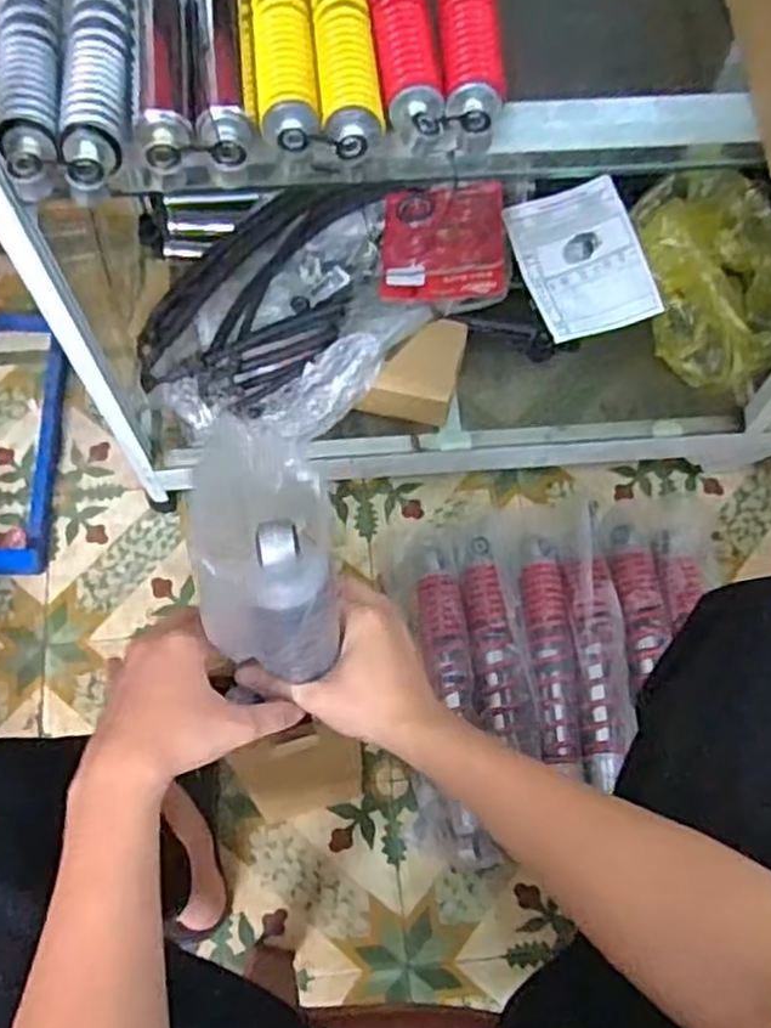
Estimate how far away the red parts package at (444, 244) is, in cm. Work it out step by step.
Endpoints: (380, 244), (507, 244)
Real size ~ 14.8 cm
Size in pixels = 507 - 380 = 127 px
Focal length ~ 830 px
Depth = focal length * real size / size in pixels = 830 * 14.8 / 127 = 96.7 cm
